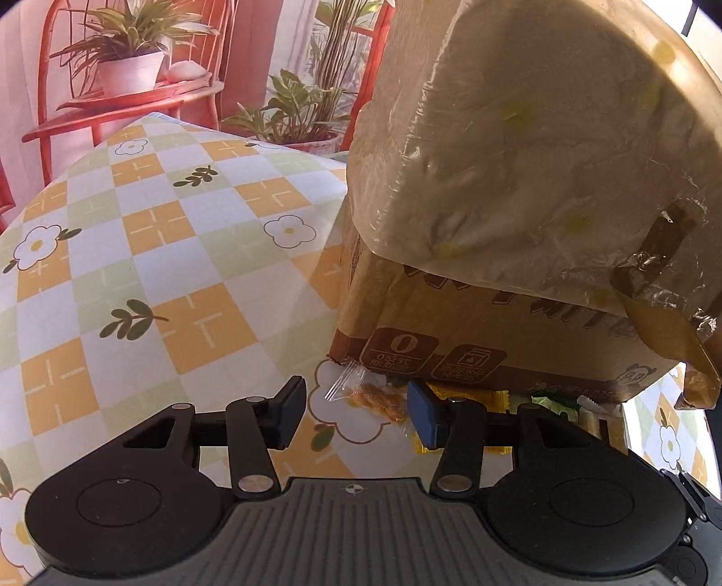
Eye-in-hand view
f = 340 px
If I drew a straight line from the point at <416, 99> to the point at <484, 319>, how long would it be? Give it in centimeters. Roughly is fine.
Somewhere around 11cm.
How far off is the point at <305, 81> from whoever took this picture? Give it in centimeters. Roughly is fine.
It's about 71cm away.
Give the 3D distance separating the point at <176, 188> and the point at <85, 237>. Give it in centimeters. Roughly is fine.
Around 10cm.
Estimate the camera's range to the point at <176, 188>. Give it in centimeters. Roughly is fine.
Estimated at 27cm.
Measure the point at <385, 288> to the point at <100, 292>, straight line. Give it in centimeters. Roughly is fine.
Roughly 20cm.
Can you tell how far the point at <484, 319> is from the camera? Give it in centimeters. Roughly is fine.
I'd estimate 15cm.
